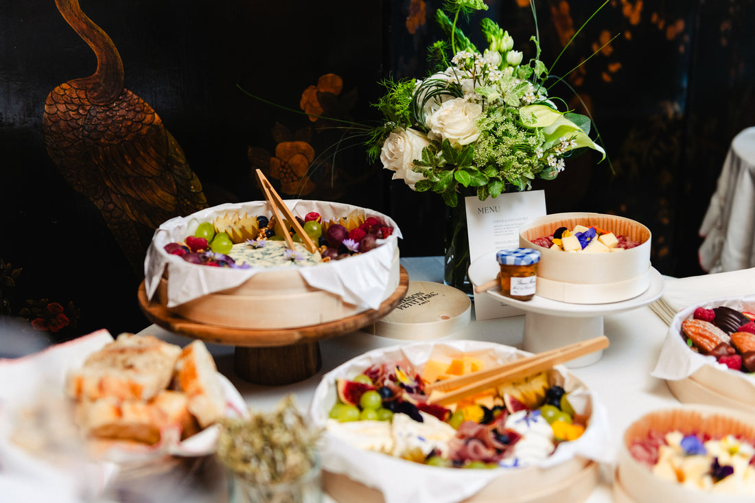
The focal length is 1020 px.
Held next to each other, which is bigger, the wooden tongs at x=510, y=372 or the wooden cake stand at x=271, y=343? wooden cake stand
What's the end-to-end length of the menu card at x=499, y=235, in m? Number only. 0.153
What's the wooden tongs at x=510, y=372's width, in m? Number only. 0.016
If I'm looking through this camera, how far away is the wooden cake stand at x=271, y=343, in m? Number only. 0.965
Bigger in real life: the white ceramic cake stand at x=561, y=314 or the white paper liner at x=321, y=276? white paper liner
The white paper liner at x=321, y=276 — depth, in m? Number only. 0.975
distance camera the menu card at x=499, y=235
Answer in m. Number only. 1.220
